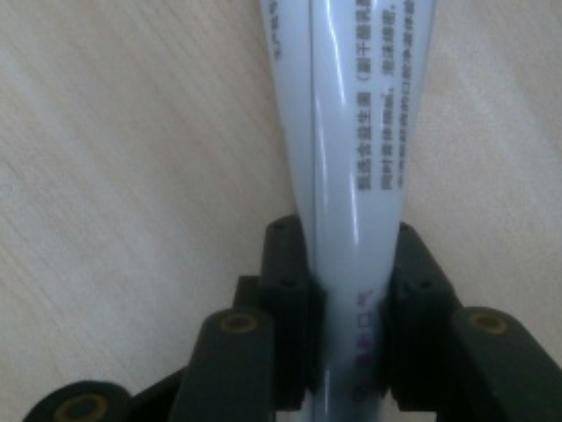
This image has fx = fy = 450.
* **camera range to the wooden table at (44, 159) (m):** 0.109
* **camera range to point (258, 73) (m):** 0.104
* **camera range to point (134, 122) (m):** 0.107
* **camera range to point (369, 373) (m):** 0.079
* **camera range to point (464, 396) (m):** 0.063
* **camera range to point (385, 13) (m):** 0.066
